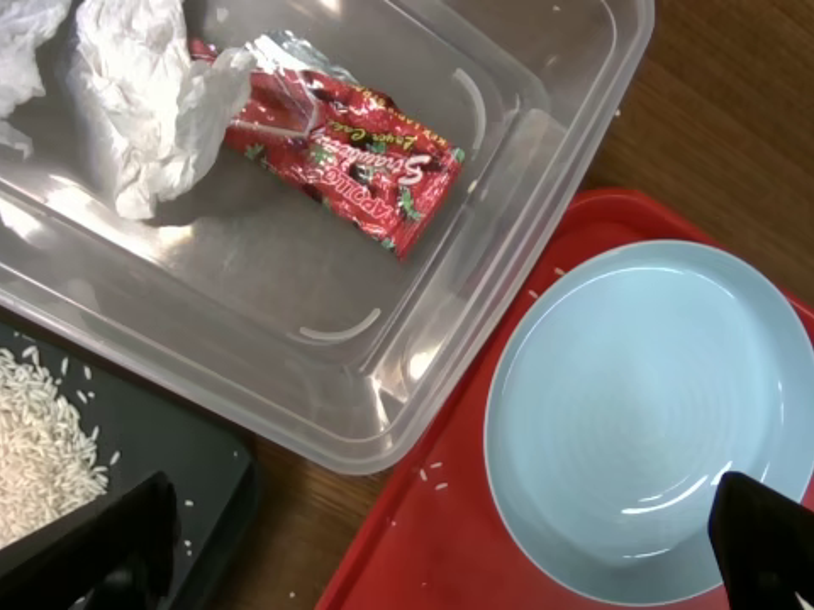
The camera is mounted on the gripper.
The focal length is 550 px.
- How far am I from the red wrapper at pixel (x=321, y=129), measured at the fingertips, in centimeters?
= 18.4
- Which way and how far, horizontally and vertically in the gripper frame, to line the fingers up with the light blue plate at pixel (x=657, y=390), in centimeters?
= 11.1 to the right, 9.7 down
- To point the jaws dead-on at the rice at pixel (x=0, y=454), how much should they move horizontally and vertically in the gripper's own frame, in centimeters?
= 19.6 to the left, 9.1 down
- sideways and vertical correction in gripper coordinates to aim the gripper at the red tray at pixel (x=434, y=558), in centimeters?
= 0.7 to the left, 16.4 down
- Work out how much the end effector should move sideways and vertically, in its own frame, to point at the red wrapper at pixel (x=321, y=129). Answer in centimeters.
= 5.4 to the left, 3.7 up
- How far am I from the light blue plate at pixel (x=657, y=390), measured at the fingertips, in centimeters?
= 22.8
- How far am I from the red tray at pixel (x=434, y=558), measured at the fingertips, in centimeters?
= 20.4
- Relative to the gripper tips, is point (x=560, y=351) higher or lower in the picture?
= higher
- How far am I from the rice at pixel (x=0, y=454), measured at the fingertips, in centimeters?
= 24.5
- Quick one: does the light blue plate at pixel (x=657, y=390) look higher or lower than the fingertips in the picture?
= higher
